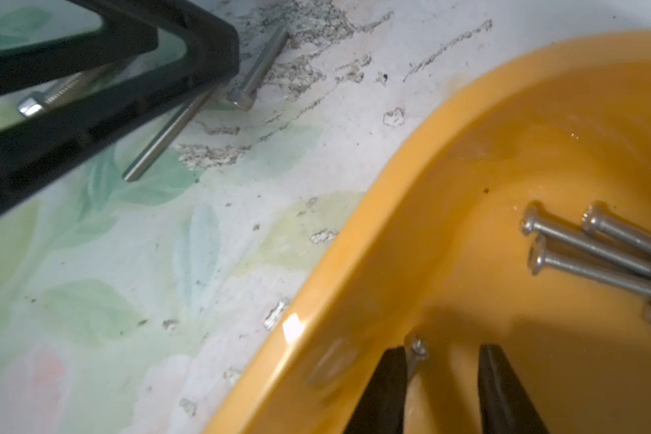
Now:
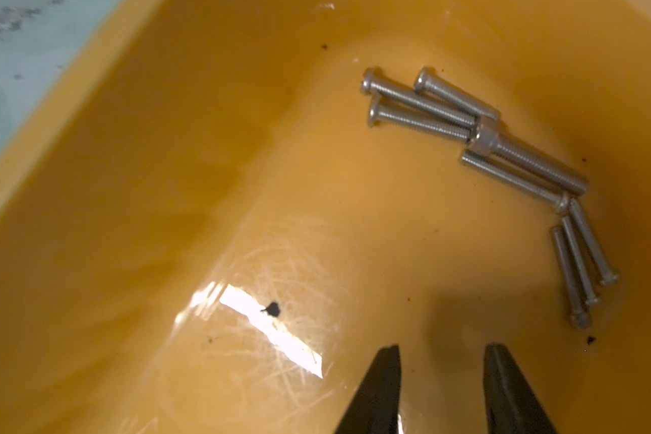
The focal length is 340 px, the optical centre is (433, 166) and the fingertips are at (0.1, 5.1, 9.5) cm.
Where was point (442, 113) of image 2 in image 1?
[621, 260]
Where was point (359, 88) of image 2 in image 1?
[519, 228]
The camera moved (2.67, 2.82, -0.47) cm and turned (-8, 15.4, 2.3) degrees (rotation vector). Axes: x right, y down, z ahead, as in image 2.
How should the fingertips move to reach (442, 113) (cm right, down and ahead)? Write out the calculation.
Match in image 1: (621, 260)
Lens distortion: small, but non-square pixels can throw off triangulation
Depth by eye: about 12.6 cm
Right of the camera: about 0.3 cm
Down from the camera: about -1.8 cm
From the fingertips = (right, down, depth) - fingertips = (0.3, -1.8, 12.6) - (0.1, 5.1, 9.5) = (0.2, -6.9, 3.1) cm
Between the fingers? no
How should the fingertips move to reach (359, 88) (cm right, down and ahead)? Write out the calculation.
Match in image 1: (519, 228)
Lens distortion: small, but non-square pixels can throw off triangulation
Depth by eye: about 12.5 cm
Right of the camera: about -2.7 cm
Down from the camera: about -2.7 cm
From the fingertips = (right, down, depth) - fingertips = (-2.7, -2.7, 12.5) - (0.1, 5.1, 9.5) = (-2.8, -7.8, 3.0) cm
Between the fingers? no
